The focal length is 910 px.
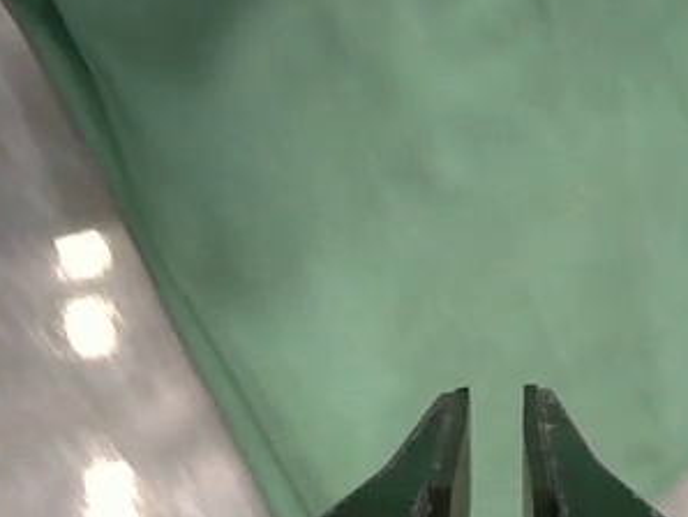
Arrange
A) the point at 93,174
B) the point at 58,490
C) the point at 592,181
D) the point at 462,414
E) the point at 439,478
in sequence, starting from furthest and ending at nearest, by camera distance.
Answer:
the point at 592,181
the point at 58,490
the point at 93,174
the point at 462,414
the point at 439,478

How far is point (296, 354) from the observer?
196 mm

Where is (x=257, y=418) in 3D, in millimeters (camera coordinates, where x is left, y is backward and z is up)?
(18, -197, -34)

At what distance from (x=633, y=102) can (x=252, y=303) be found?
4.26 inches

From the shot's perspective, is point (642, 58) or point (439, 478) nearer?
point (439, 478)

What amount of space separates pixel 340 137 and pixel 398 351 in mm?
57

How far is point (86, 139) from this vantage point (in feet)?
0.504

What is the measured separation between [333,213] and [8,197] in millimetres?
60

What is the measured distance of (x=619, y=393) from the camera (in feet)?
0.895

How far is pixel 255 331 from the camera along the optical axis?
0.187m

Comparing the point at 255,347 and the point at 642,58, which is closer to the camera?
the point at 255,347

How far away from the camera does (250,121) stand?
16.8cm

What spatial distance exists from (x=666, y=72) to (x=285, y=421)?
0.127 m

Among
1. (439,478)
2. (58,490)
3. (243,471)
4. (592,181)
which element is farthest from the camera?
(592,181)

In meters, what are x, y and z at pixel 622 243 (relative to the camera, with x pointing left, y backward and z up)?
(-0.076, -0.242, 0.004)

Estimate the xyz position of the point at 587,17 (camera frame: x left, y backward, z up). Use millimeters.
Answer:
(-55, -200, 55)

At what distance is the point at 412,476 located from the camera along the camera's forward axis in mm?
105

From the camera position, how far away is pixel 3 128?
14.7cm

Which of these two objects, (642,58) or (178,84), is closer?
(178,84)

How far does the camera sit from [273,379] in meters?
0.195

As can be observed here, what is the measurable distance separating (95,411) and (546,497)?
103 millimetres

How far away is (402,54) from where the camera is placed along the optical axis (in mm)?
179

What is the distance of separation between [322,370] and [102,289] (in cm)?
5.4
